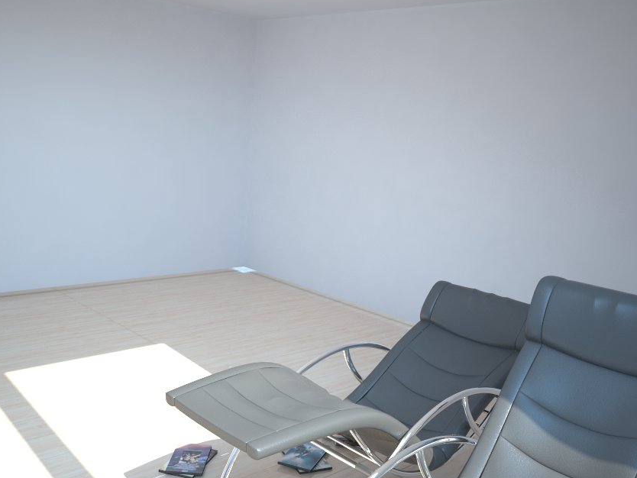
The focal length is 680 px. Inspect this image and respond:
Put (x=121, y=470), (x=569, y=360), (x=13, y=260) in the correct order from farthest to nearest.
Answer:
(x=13, y=260)
(x=121, y=470)
(x=569, y=360)

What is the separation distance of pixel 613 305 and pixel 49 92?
17.9 feet

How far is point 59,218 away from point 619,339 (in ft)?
18.0

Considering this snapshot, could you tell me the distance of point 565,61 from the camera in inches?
205

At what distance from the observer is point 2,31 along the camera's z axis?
19.7ft

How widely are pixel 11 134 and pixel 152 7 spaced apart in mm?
1923

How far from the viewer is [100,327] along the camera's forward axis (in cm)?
571

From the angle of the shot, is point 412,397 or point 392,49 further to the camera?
point 392,49

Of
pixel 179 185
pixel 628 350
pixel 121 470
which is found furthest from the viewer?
pixel 179 185

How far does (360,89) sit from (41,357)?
384cm

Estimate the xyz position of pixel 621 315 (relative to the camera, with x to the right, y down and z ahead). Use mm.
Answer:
(1181, 299, 2624)

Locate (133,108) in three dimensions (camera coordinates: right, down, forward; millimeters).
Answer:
(-1891, -1337, 6965)

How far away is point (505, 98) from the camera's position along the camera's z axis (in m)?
5.59

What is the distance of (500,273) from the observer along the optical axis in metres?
5.71

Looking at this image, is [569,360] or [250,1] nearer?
[569,360]

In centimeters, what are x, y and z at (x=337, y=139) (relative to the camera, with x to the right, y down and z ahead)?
(19, -103, 703)

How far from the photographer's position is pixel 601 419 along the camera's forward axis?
8.37 ft

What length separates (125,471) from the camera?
3449 millimetres

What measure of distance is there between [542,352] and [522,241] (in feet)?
9.37

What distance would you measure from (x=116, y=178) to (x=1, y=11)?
1829 mm

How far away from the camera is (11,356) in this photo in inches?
193

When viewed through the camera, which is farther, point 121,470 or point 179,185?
point 179,185

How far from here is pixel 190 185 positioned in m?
7.59
